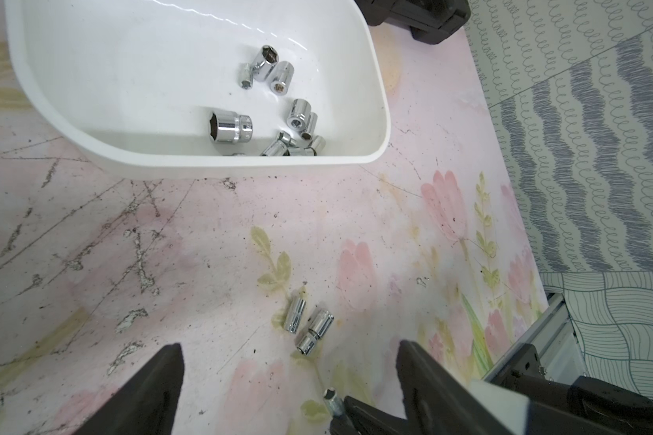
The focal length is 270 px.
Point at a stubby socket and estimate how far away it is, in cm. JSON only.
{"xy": [230, 124], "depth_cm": 20.8}
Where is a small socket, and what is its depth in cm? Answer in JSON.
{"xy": [299, 116], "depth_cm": 24.9}
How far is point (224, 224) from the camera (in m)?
0.212
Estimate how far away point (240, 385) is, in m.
0.193
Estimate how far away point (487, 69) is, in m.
0.606
